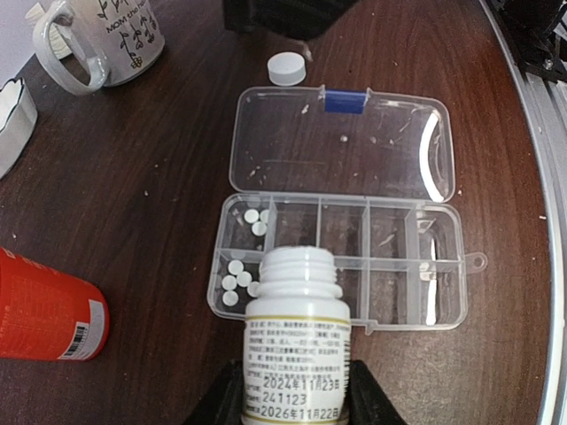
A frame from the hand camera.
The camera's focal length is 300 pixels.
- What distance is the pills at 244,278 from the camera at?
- 154 mm
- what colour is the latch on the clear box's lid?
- blue
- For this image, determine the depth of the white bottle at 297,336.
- 75 mm
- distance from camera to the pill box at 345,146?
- 184 mm
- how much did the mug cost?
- can't tell from the photo
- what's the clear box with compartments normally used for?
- sorting and storing small items
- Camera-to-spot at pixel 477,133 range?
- 183 mm
